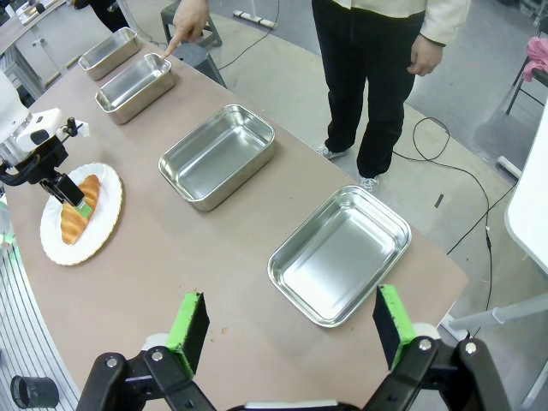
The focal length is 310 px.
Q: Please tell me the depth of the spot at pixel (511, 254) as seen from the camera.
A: The distance from the camera to the spot at pixel (511, 254) is 123.0 centimetres.
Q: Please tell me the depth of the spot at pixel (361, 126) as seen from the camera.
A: The distance from the camera to the spot at pixel (361, 126) is 168.3 centimetres.
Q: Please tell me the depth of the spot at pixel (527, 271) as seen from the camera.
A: The distance from the camera to the spot at pixel (527, 271) is 117.3 centimetres.
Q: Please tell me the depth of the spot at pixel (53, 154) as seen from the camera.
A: The distance from the camera to the spot at pixel (53, 154) is 42.7 centimetres.
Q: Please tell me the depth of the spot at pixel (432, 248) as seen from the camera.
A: The distance from the camera to the spot at pixel (432, 248) is 43.7 centimetres.
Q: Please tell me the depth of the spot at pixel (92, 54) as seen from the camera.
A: The distance from the camera to the spot at pixel (92, 54) is 75.6 centimetres.
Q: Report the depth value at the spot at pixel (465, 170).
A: The distance from the camera to the spot at pixel (465, 170) is 146.4 centimetres.
